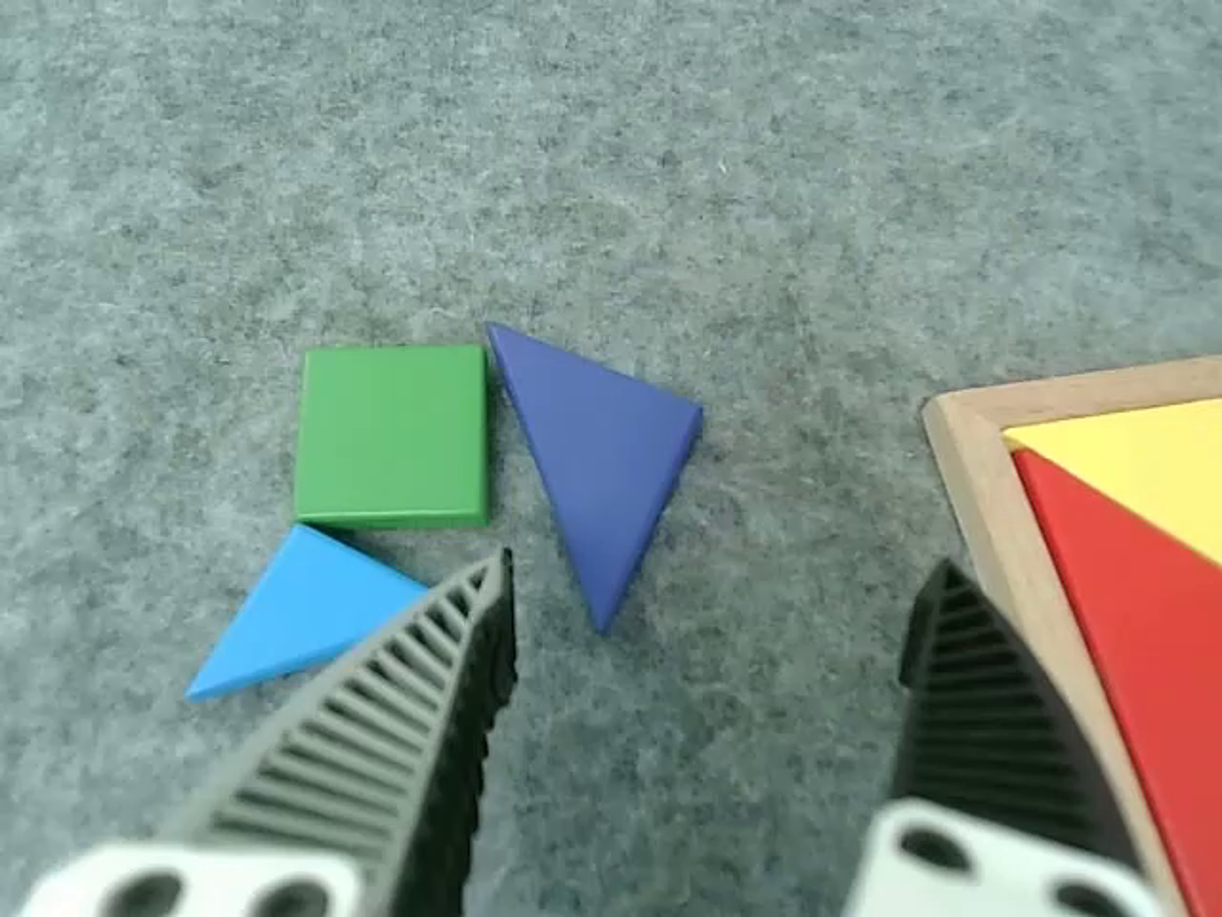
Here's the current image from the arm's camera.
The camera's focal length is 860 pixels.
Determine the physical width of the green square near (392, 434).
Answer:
Around 3.5 cm
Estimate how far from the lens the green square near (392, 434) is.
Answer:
Around 16.1 cm
